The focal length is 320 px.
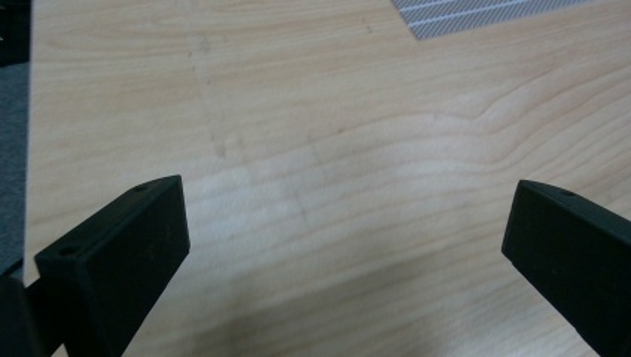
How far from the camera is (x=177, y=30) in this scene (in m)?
0.175

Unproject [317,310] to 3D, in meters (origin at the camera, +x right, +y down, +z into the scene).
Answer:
(0.001, 0.048, 0.117)

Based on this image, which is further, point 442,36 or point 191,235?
point 442,36

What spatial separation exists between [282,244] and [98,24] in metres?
0.161

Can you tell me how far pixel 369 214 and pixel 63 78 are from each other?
16.4 centimetres

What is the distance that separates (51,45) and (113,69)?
0.040m

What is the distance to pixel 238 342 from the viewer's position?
0.112 meters

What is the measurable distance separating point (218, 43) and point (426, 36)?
0.375 ft

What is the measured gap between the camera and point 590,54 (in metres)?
0.175

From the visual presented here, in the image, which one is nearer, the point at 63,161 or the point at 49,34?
the point at 63,161

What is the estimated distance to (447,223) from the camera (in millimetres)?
133

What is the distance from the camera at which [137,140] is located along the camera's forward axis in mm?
146

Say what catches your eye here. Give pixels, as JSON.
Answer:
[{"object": "placemat", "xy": [491, 12]}]

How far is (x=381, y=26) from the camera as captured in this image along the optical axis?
181 mm

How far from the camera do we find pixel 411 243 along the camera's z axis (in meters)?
0.129

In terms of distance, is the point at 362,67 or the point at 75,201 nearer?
the point at 75,201

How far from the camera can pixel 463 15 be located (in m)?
0.186

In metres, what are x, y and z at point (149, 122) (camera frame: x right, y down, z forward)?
(-0.077, -0.026, 0.150)
